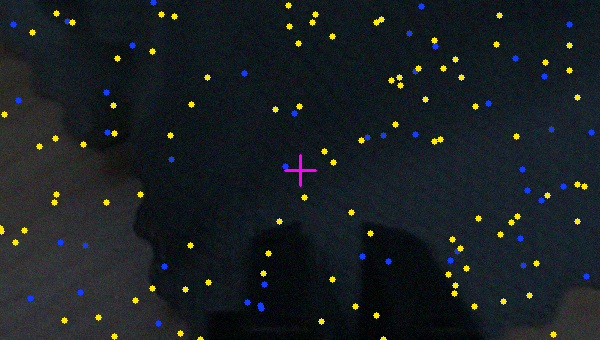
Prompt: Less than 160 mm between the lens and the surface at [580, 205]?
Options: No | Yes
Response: Yes

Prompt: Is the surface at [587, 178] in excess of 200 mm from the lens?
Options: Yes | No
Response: No

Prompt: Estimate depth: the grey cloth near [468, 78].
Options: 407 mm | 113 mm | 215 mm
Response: 113 mm

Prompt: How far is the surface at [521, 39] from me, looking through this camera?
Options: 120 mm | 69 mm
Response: 120 mm

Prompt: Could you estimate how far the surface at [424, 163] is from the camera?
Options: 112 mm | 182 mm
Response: 112 mm

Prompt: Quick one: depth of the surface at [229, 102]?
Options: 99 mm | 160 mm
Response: 99 mm

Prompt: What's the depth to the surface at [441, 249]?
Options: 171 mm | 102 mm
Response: 102 mm

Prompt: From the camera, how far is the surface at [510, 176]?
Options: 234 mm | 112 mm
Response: 112 mm

